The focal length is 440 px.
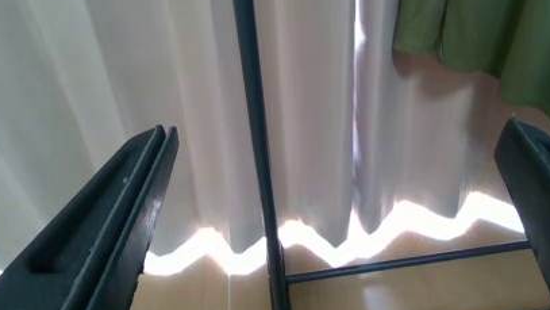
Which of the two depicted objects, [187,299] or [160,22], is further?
[187,299]

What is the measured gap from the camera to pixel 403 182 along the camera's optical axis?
95.7cm

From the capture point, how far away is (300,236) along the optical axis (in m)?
1.030

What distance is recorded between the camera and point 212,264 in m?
1.014

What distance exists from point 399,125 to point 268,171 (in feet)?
1.089

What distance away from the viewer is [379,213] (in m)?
0.964

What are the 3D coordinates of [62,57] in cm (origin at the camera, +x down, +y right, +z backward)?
(-15.3, -33.1, -71.2)

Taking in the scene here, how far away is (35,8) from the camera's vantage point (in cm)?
66.6

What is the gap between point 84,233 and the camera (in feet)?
0.382

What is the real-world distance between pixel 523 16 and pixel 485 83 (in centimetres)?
20.5

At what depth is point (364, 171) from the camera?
0.888 meters

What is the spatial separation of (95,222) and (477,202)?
101.4cm

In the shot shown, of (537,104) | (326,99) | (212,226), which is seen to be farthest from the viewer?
(212,226)

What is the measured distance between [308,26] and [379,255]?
0.530 metres

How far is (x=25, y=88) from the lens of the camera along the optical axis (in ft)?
2.449

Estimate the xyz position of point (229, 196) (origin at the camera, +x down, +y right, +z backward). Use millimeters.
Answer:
(83, -91, -904)

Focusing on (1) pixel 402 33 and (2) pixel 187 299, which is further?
(2) pixel 187 299

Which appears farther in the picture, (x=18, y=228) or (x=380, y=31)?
(x=18, y=228)

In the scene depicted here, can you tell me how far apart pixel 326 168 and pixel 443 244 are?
0.334 m

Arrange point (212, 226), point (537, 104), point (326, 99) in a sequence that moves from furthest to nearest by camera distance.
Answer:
point (212, 226) → point (326, 99) → point (537, 104)

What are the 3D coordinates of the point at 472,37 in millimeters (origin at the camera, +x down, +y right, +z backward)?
(-174, 291, -634)

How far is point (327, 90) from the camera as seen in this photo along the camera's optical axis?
0.772 metres

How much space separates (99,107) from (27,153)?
0.173 metres
